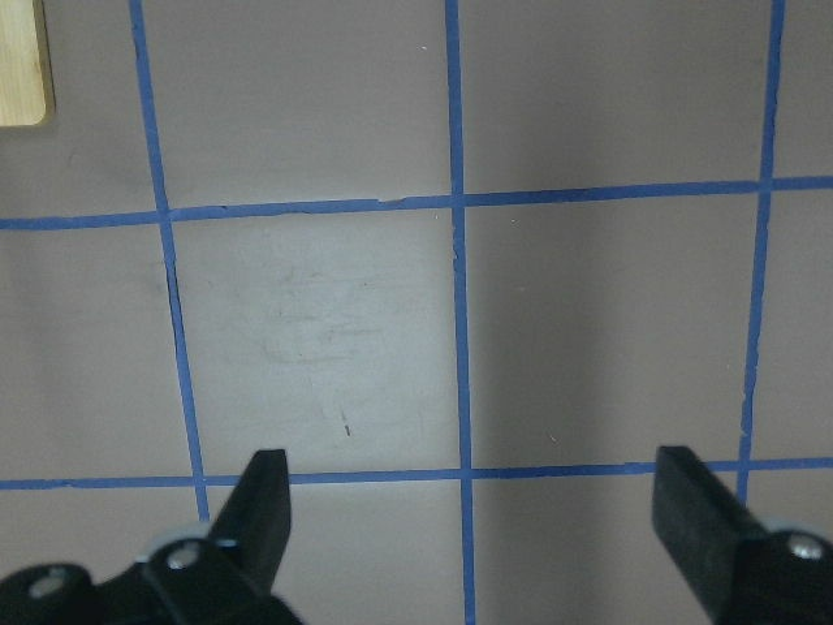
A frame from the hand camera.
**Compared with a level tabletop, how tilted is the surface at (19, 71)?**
~1°

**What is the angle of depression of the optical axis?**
~77°

